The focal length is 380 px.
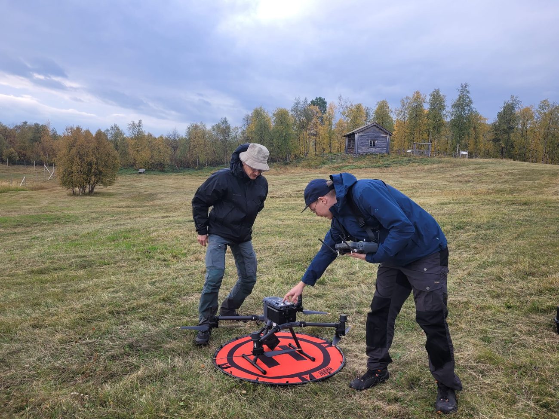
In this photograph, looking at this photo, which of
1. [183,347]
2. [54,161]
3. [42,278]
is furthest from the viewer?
[54,161]

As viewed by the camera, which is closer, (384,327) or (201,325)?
(384,327)

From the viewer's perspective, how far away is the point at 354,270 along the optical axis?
8086mm

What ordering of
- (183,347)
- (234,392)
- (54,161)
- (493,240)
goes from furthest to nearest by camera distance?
(54,161), (493,240), (183,347), (234,392)

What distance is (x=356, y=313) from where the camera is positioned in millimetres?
5855

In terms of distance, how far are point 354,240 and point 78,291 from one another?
5.87 m

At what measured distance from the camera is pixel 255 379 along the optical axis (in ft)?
12.9

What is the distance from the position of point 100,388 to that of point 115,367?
466 millimetres

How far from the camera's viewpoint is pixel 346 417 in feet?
11.1

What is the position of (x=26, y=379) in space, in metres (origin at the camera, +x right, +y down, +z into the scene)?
(-2.66, 1.79, 4.00)

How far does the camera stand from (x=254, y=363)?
165 inches

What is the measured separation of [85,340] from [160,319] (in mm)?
1072

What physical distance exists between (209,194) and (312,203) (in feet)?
6.05

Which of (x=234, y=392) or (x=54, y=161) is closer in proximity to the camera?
(x=234, y=392)

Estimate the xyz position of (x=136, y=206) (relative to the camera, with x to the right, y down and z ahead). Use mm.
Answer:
(-9186, -193, 24391)

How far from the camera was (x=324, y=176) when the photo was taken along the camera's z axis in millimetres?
34969

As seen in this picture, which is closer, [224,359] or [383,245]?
[383,245]

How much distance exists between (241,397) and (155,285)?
4.19 m

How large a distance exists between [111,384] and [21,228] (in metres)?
15.2

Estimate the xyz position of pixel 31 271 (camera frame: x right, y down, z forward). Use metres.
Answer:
(-5.68, 1.42, 8.72)

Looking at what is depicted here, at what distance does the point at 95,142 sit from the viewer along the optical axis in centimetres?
3450

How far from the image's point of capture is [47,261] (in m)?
9.60

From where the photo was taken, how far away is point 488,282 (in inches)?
267
